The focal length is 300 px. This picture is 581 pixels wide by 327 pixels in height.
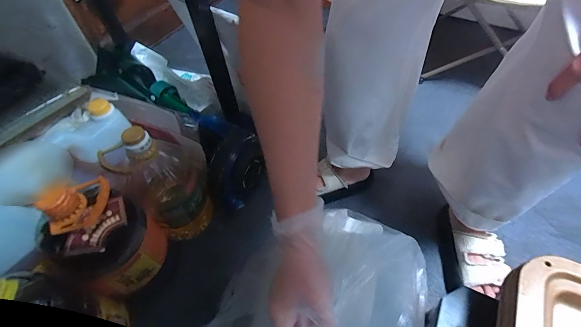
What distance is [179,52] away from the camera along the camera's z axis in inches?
56.31

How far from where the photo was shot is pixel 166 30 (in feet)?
4.85

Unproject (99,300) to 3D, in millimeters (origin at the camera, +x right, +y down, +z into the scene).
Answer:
(-353, 253, 554)

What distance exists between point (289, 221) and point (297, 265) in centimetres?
4.3

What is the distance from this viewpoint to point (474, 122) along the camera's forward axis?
62.0 cm

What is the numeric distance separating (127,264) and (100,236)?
0.317ft

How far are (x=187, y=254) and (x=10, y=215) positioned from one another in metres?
0.38

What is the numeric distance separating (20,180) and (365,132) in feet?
2.32

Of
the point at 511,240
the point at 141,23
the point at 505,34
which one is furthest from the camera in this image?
the point at 141,23

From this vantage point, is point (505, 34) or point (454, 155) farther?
point (505, 34)

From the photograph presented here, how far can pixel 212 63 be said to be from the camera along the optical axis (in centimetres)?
66.1

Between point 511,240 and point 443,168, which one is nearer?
point 443,168

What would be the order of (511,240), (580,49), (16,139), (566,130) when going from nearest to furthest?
(580,49)
(566,130)
(16,139)
(511,240)

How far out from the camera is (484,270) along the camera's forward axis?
2.067ft

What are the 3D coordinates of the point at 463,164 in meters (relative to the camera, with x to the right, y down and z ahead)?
(0.361, 0.003, 0.627)

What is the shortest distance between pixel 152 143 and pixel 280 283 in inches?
17.02

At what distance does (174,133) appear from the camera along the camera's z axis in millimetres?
756

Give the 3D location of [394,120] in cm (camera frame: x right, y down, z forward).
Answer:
(23.9, -9.8, 68.9)

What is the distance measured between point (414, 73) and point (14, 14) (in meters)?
1.00

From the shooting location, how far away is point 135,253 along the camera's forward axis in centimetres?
57.0

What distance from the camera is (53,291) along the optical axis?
0.47m

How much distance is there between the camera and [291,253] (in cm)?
29.1

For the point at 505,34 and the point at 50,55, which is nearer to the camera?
the point at 50,55
